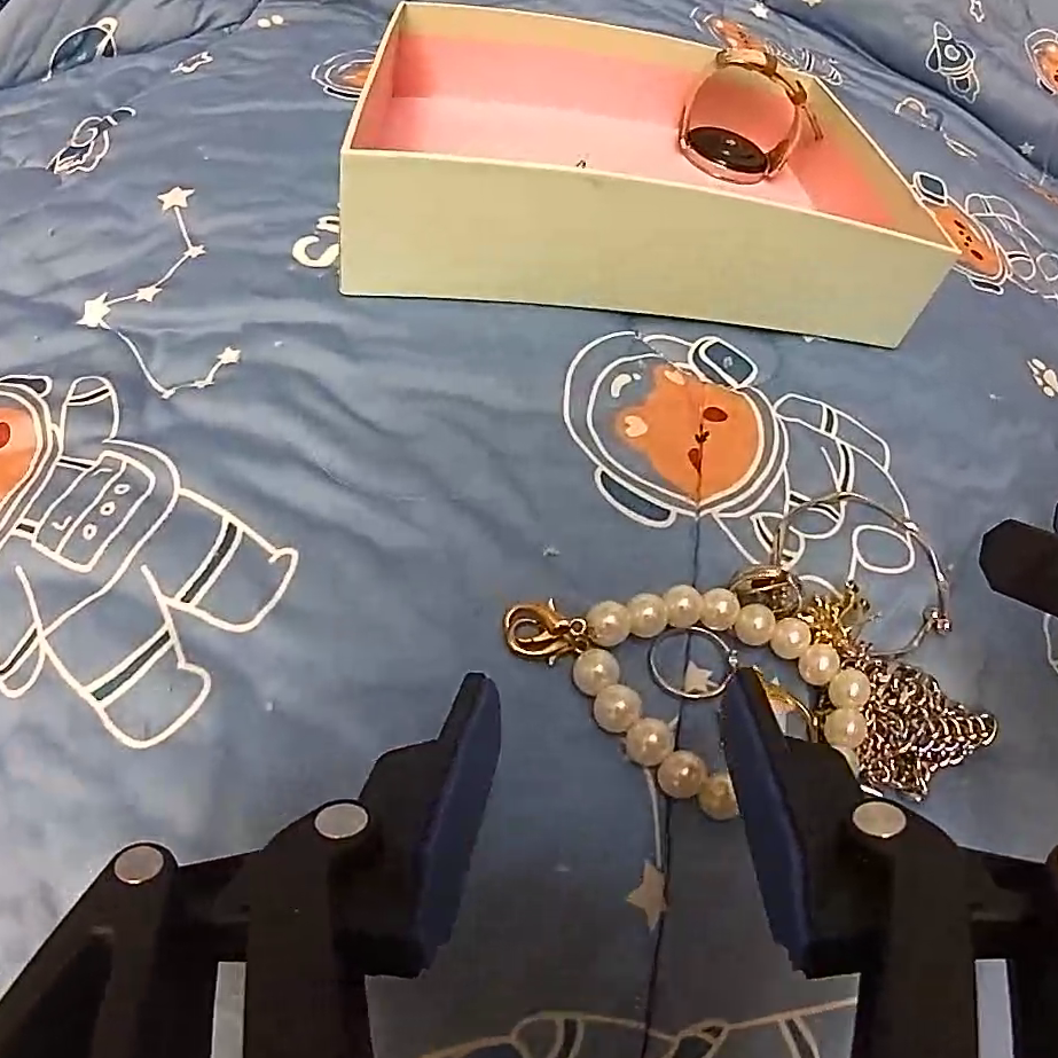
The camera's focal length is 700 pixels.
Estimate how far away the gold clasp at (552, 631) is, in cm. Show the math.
Actual size: about 1.7 cm
Edge pixels: (504, 637), (588, 627)
Apparent size = sqrt((588 - 504)^2 + (637 - 627)^2) = 85 px
Distance from the camera = focal length * actual size / apparent size = 700 * 1.7 / 85 = 14.0 cm
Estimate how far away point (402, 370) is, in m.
0.177
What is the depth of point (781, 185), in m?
0.300
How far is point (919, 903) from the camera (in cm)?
6.0
